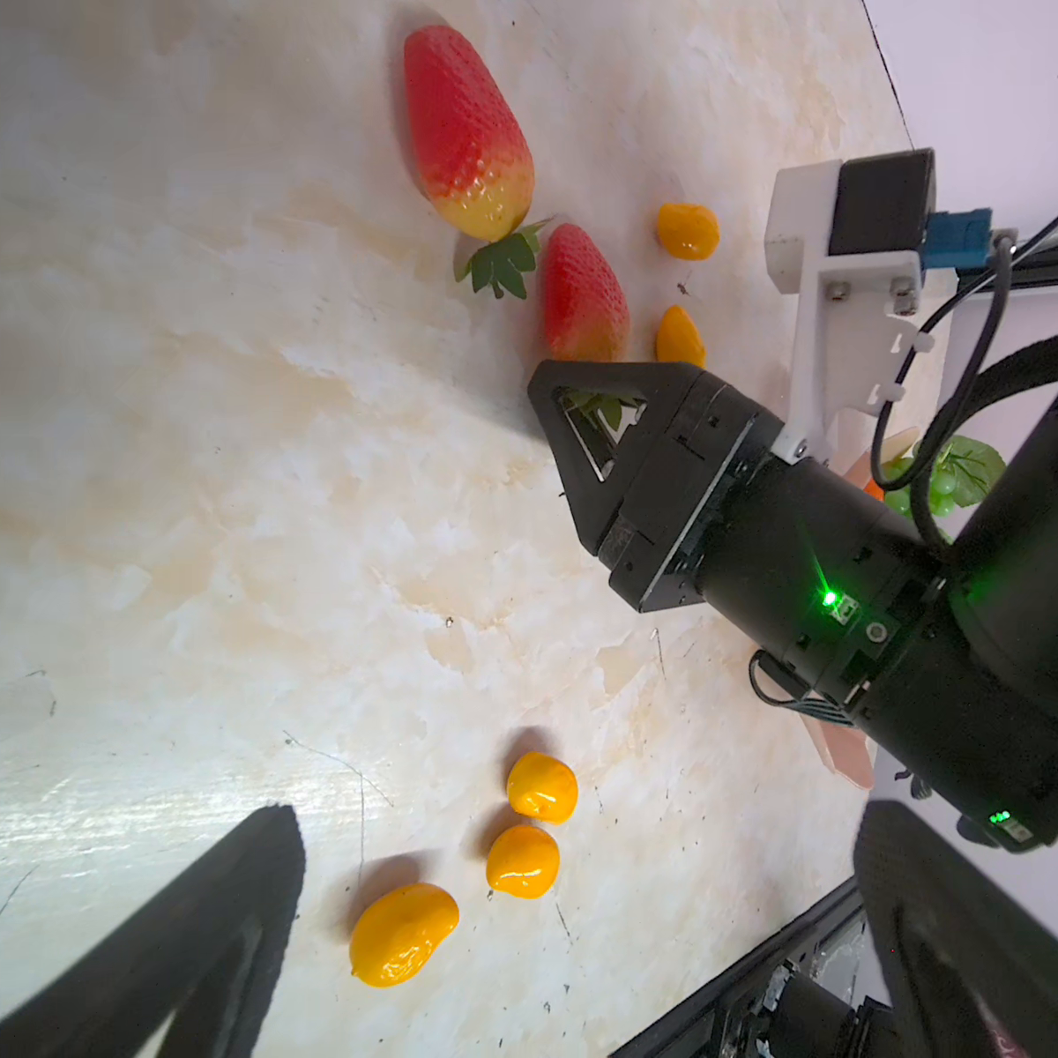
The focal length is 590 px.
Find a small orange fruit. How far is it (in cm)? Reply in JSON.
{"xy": [526, 850], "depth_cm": 25.1}
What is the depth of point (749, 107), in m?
0.35
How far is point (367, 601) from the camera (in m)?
0.20
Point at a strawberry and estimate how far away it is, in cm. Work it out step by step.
Pixel: (585, 314)
Edge pixels: (543, 295), (621, 290)
Span in pixels = sqrt((621 - 543)**2 + (295 - 290)**2) = 78 px
True span ~ 3.3 cm
Distance = focal length * true span / span in pixels = 590 * 3.3 / 78 = 25.0 cm
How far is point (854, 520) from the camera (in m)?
0.17
